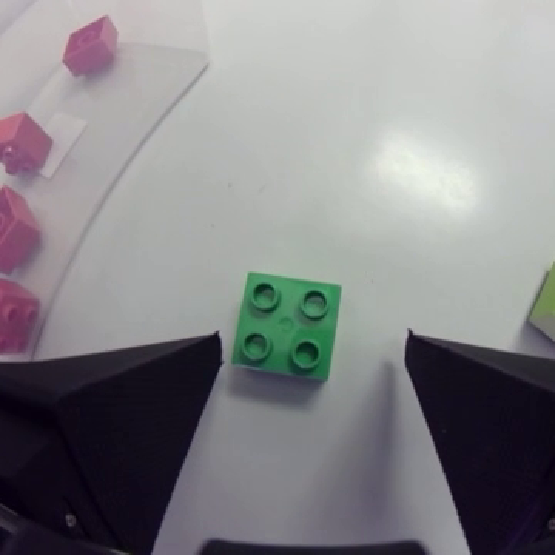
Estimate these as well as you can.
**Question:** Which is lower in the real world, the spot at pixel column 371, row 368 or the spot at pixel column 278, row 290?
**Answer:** the spot at pixel column 371, row 368

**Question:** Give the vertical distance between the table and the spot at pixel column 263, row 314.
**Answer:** 1.9 centimeters

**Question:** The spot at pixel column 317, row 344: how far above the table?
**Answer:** 2.1 centimeters

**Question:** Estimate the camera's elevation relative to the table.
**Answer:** 13.1 centimeters

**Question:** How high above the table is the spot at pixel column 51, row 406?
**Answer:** 8.9 centimeters

